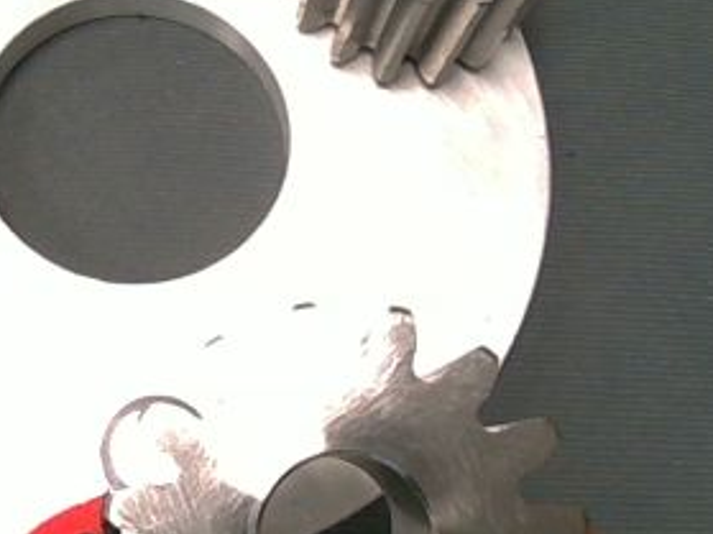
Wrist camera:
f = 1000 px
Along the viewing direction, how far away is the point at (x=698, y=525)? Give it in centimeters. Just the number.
16.8
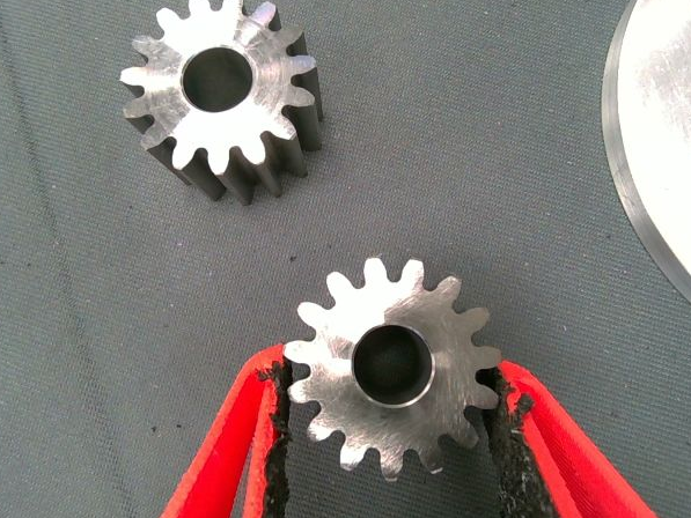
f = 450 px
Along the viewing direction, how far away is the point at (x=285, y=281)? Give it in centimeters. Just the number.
10.9
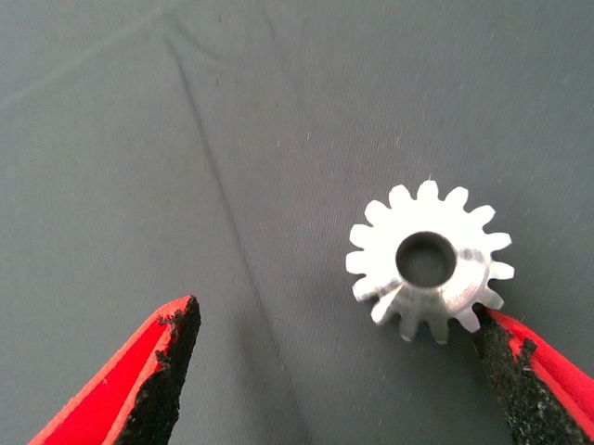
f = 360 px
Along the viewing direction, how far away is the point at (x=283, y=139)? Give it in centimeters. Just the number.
13.2
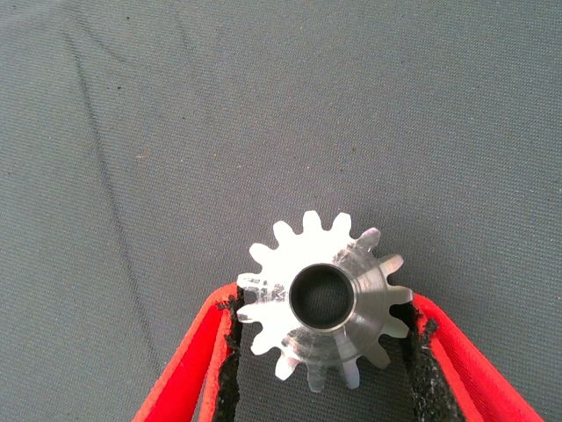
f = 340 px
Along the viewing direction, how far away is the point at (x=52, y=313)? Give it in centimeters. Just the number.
10.8
